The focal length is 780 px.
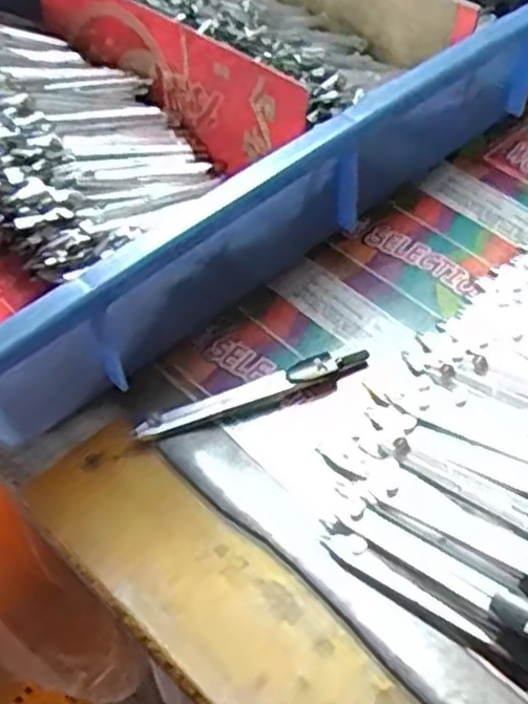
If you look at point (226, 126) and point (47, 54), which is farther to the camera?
point (47, 54)

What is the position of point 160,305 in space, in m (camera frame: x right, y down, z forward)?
(-0.046, -0.020, 0.353)

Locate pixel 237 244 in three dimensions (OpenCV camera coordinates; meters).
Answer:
(-0.012, -0.050, 0.367)

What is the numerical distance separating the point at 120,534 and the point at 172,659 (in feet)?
0.186

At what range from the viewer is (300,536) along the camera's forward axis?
0.315 metres

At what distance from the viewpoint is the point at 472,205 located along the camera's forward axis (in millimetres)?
436

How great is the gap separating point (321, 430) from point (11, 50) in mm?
276

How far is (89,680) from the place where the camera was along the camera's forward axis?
0.619m

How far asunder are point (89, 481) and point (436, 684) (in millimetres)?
166

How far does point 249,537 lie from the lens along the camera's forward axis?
1.053ft

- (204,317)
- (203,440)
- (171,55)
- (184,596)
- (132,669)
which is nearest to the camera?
(184,596)

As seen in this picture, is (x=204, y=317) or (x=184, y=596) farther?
(x=204, y=317)

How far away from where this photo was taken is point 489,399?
1.085 feet

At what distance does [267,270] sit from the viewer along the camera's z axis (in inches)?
15.92

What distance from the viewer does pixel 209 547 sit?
319mm

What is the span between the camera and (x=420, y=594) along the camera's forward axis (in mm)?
290

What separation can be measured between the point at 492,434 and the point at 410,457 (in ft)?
0.115

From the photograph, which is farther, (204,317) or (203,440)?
(204,317)

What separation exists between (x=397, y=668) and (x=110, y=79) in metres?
0.348

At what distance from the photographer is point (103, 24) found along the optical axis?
0.467 m

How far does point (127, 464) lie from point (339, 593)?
112 millimetres

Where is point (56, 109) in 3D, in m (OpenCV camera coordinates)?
(-0.105, -0.123, 0.410)

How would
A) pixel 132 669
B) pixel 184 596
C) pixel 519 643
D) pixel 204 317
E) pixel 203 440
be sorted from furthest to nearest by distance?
pixel 132 669 > pixel 204 317 > pixel 203 440 > pixel 184 596 > pixel 519 643
